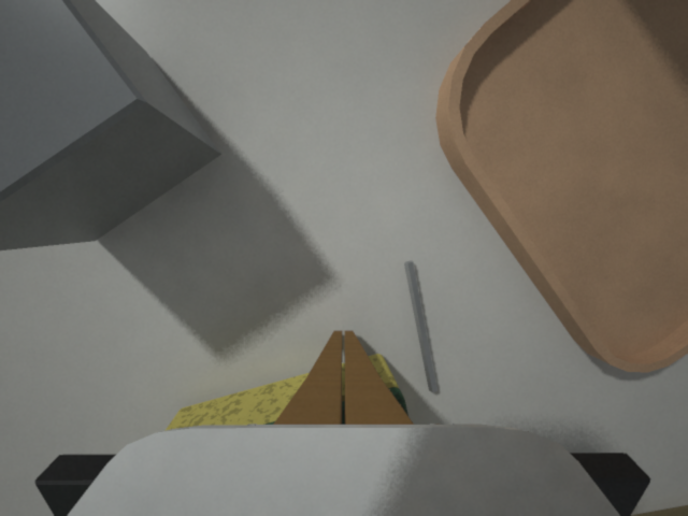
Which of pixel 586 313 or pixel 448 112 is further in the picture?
pixel 586 313

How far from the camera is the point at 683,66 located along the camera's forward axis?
0.112 metres

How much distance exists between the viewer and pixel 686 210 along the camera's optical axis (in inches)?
4.81

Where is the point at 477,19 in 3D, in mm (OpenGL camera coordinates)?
(51, 91, -104)

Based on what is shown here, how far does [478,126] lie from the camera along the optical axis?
10.7 cm

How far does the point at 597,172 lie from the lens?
0.377 feet

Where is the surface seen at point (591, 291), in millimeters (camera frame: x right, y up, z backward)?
(112, -15, -123)

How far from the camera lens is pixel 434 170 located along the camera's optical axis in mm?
110

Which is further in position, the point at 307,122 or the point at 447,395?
the point at 447,395

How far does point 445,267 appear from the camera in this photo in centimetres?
11.7

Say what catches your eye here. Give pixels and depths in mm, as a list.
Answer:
- tray (584, 162): 114 mm
- block (84, 125): 54 mm

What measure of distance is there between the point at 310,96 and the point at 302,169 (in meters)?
0.026

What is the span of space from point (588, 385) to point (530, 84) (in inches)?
5.56

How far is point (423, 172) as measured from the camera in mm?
110

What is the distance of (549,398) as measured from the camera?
13.2cm

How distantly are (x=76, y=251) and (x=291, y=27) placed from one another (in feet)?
0.369

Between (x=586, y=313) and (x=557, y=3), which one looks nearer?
(x=557, y=3)

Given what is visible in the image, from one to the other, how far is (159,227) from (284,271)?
0.160 ft
